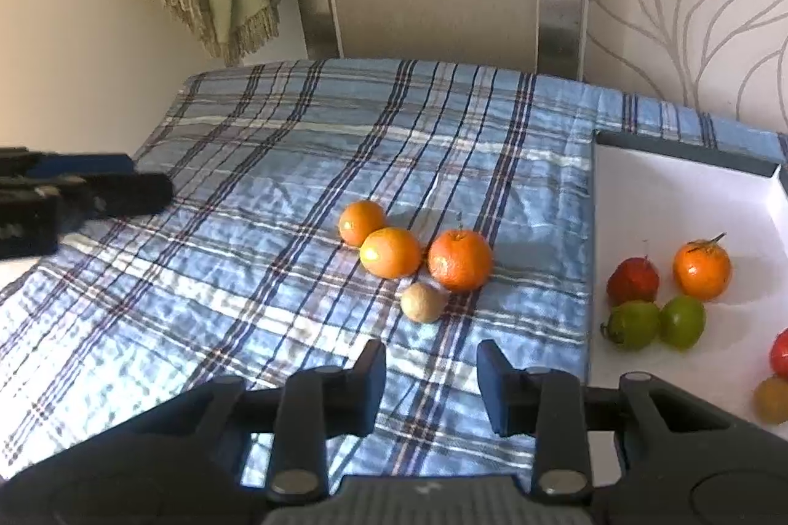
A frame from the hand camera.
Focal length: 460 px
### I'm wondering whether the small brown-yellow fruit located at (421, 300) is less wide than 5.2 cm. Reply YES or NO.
YES

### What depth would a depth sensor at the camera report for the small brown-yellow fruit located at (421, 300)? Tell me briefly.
The small brown-yellow fruit located at (421, 300) lies at roughly 25.0 cm from the camera.

